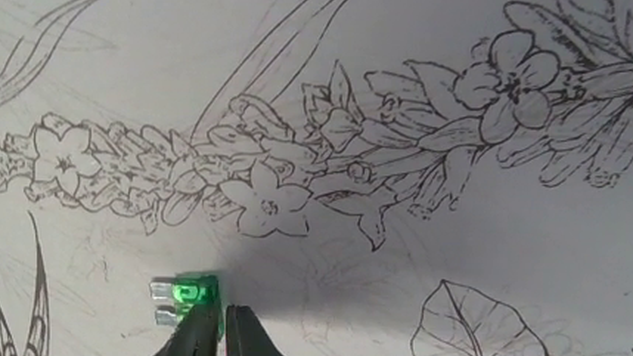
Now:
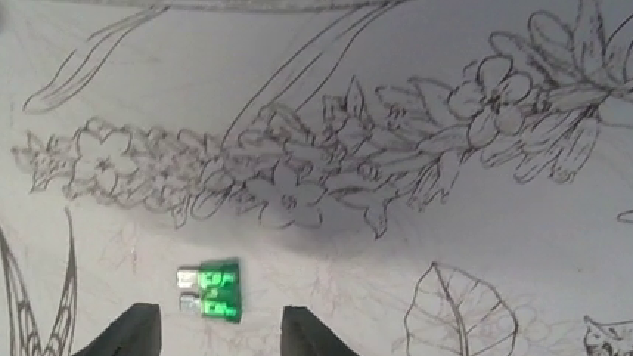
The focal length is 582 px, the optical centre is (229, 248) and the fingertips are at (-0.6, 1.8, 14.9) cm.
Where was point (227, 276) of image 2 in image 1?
[203, 290]
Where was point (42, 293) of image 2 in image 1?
[13, 301]
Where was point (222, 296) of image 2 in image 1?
[200, 312]
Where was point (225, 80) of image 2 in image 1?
[188, 67]
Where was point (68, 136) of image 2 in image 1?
[25, 133]
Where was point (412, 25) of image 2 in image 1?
out of view
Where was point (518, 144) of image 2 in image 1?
[544, 139]
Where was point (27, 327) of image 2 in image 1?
[2, 336]
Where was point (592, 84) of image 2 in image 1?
out of view
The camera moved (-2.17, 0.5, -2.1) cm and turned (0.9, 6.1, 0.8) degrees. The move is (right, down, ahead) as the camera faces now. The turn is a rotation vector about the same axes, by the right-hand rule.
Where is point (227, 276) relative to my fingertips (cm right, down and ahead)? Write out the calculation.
Match in image 1: (203, 290)
Lens distortion: small
Without the rotation = (203, 290) rotated by (-0.9, -6.1, -0.8) degrees = (141, 300)
Disparity in x = 141 - 227 = -86 px
Pixels from centre = 141 - 229 = -88 px
Depth = (focal length × move right - pixels from centre × move ahead) / disparity = (582 × (-2.17) - (-88) × (-2.1)) / (-86) = (-1262.94 - 184.8) / (-86) = -1447.74 / (-86) = 16.8 cm
Right of the camera = (x - centre x) × depth / focal length = (227 - 229) × 16.8 / 582 = -0.1 cm
Down from the camera = (y - centre y) × depth / focal length = (276 - 248) × 16.8 / 582 = 0.8 cm
From the fingertips = (right, down, depth) - fingertips = (-0.1, 0.8, 16.8) - (-0.6, 1.8, 14.9) = (0.5, -1.0, 1.9) cm
Between the fingers? no
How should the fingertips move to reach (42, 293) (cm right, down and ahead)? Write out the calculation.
Match in image 1: (13, 301)
Lens distortion: small
Without the rotation = (13, 301) rotated by (-0.9, -6.1, -0.8) degrees = (-60, 317)
Disparity in x = -60 - 42 = -102 px
Pixels from centre = -60 - 229 = -289 px
Depth = (focal length × move right - pixels from centre × move ahead) / disparity = (582 × (-2.17) - (-289) × (-2.1)) / (-102) = (-1262.94 - 606.9) / (-102) = -1869.84 / (-102) = 18.3 cm
Right of the camera = (x - centre x) × depth / focal length = (42 - 229) × 18.3 / 582 = -5.9 cm
Down from the camera = (y - centre y) × depth / focal length = (293 - 248) × 18.3 / 582 = 1.4 cm
From the fingertips = (right, down, depth) - fingertips = (-5.9, 1.4, 18.3) - (-0.6, 1.8, 14.9) = (-5.3, -0.4, 3.4) cm
Between the fingers? no
